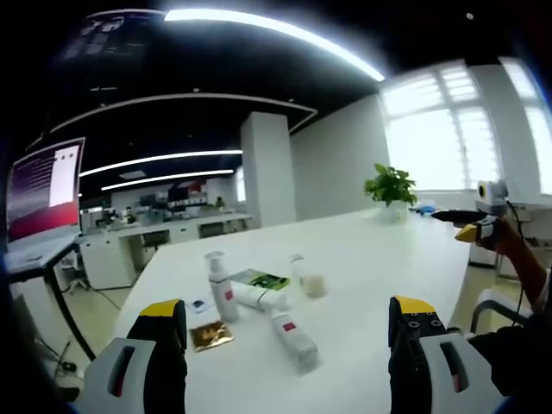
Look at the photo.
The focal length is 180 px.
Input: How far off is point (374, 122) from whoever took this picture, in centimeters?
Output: 224 cm or so.
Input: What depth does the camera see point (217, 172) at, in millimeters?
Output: Its depth is about 5355 mm.
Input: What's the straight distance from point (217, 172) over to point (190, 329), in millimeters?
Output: It's about 5703 mm.
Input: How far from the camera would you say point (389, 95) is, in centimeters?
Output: 190 cm from the camera.
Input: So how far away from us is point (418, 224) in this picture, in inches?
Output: Approximately 32 in.
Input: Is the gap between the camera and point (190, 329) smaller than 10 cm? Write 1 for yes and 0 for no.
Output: 0
